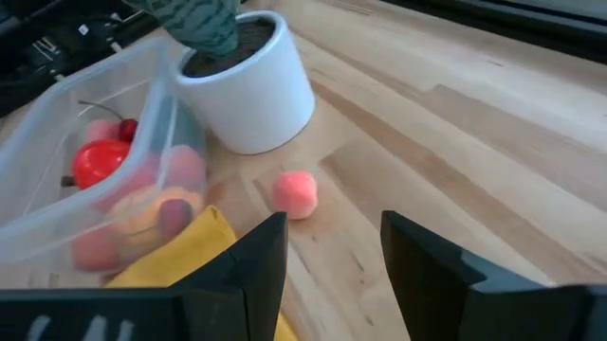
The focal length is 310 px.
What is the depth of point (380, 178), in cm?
20.1
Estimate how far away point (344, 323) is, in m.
0.154
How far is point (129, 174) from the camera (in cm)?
14.7
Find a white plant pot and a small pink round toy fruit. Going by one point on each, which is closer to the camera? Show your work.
White plant pot: pixel (253, 99), depth: about 21.6 cm
Small pink round toy fruit: pixel (294, 188), depth: about 18.9 cm
Depths: 18.9 < 21.6
Closer: small pink round toy fruit
